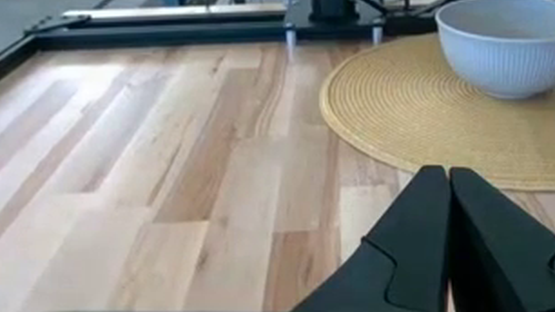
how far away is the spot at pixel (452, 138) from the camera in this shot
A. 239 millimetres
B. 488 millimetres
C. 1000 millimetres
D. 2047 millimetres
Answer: B.
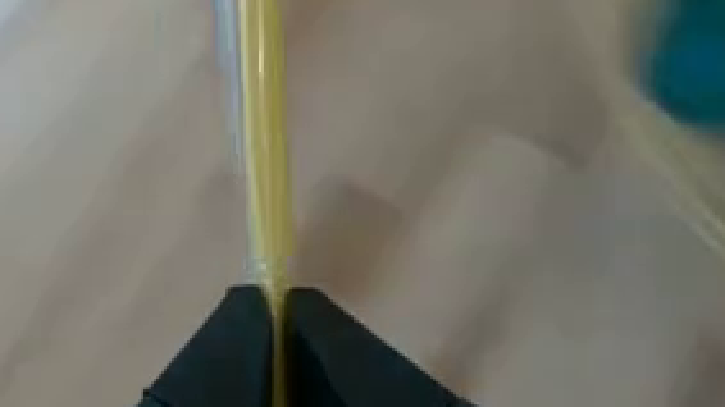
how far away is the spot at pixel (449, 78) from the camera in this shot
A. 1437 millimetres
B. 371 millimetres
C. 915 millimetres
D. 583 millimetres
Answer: B.
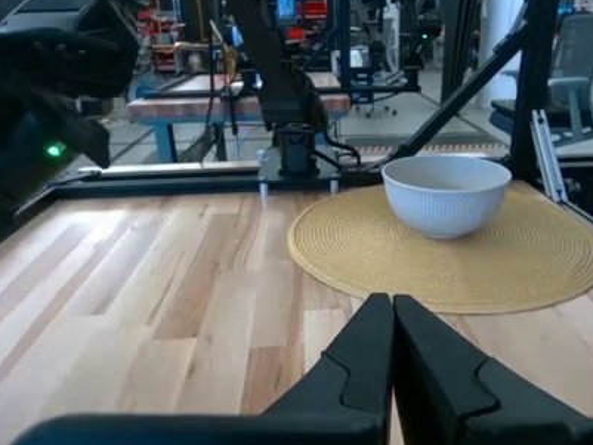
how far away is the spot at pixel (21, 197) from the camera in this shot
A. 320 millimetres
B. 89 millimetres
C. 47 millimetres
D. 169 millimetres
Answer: A.
